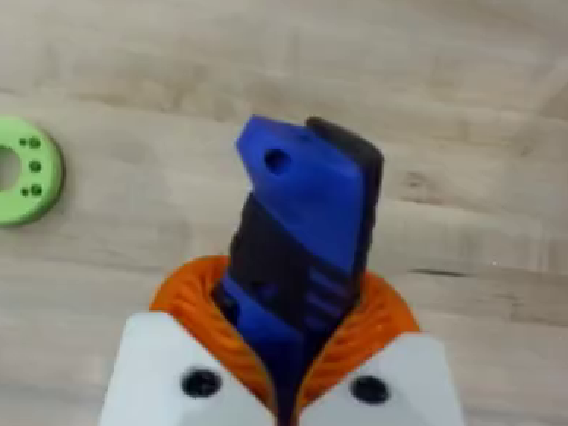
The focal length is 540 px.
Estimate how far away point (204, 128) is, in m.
0.461
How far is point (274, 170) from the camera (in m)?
0.165
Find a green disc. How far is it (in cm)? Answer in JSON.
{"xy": [5, 207], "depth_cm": 42.6}
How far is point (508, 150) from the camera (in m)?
0.480
